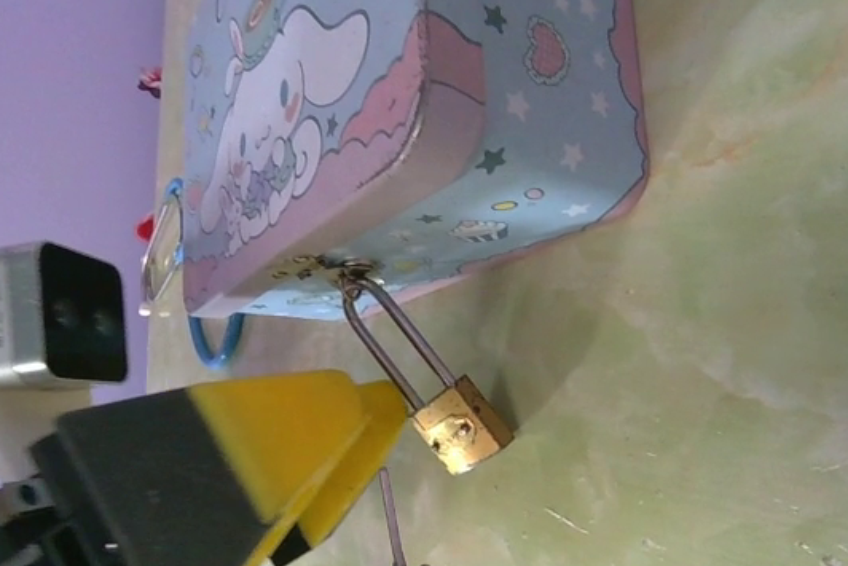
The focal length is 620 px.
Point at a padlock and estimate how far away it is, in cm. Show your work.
Position in the image: (459, 426)
Edges: (341, 276), (486, 458)
Size in the image = sqrt((486 - 341)^2 + (458 - 276)^2) = 233 px
True size ≈ 7.5 cm
Distance = focal length * true size / size in the image = 620 * 7.5 / 233 = 20.0 cm
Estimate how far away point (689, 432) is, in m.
0.15
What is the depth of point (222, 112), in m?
0.22
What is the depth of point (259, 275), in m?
0.20
